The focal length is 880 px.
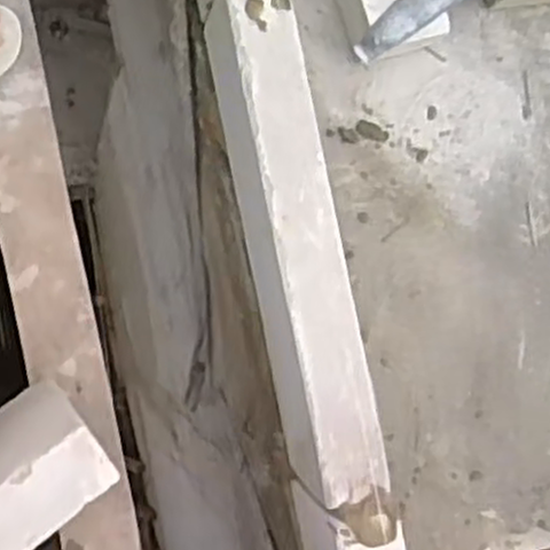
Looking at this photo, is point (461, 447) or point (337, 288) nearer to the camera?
point (337, 288)

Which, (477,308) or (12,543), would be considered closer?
(12,543)

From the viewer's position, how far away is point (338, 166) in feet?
3.960

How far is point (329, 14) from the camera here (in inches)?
47.12

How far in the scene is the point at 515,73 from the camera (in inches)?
49.82

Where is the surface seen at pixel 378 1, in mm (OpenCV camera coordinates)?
(137, -361, 1144)

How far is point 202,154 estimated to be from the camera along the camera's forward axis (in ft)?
4.215

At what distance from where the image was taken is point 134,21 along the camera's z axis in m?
2.034

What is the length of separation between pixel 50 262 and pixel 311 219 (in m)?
0.333

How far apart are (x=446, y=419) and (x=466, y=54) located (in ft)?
1.681

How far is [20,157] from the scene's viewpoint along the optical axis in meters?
1.040

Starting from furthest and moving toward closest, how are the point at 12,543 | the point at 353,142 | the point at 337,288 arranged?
the point at 353,142 → the point at 337,288 → the point at 12,543

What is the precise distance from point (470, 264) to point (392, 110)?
0.239m

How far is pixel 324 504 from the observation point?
3.206 ft

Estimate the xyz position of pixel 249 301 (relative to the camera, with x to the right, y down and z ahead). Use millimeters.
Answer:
(-35, 36, 1189)

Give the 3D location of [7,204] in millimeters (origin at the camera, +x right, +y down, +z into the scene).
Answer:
(-325, -85, 1043)

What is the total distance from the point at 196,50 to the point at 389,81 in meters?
0.272

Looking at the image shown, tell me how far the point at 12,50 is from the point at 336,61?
1.447 ft

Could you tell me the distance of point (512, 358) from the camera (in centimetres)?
125.0

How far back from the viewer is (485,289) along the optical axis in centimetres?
123.4

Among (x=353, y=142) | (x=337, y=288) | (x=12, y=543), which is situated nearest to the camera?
(x=12, y=543)

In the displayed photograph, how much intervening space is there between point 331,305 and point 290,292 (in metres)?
0.047

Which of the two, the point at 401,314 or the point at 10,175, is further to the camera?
the point at 401,314
